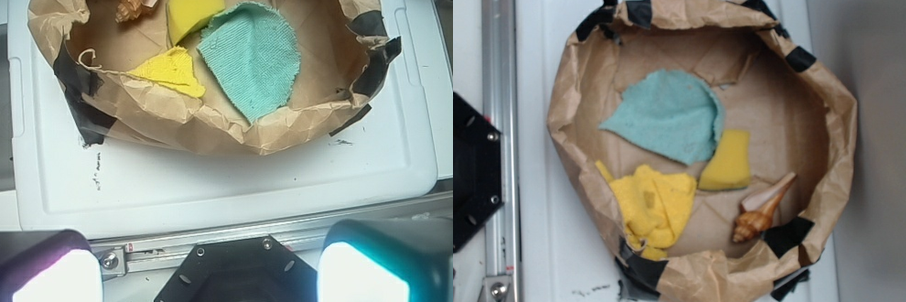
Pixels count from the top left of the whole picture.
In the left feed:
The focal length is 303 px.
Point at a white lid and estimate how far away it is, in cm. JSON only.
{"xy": [221, 184], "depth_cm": 28.7}
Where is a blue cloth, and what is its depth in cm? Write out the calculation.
Position in the image: (251, 57)
Edges: (217, 80), (294, 32)
Apparent size = sqrt((294 - 217)^2 + (80 - 32)^2) = 91 px
True size: about 8.4 cm
Distance from the camera = focal length * true size / apparent size = 303 * 8.4 / 91 = 28.0 cm
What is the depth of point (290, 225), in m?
0.283
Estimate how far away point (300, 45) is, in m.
0.296
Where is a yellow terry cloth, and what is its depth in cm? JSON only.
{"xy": [169, 71], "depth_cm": 29.2}
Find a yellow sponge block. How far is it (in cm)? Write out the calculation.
Position in the image: (192, 6)
Edges: (168, 16), (214, 14)
Apparent size = sqrt((214 - 168)^2 + (16 - 14)^2) = 46 px
True size: about 4.5 cm
Distance from the camera = focal length * true size / apparent size = 303 * 4.5 / 46 = 29.6 cm
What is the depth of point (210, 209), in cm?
28.5
